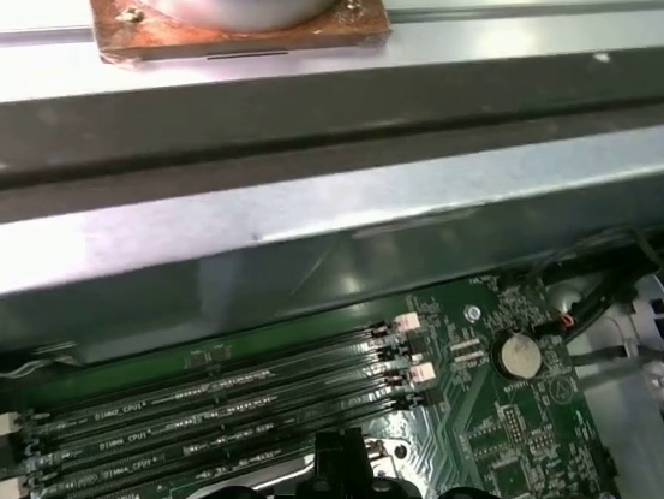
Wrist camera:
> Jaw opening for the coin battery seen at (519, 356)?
approx. 2.1 centimeters
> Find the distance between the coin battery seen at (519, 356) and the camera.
approx. 21.2 centimeters
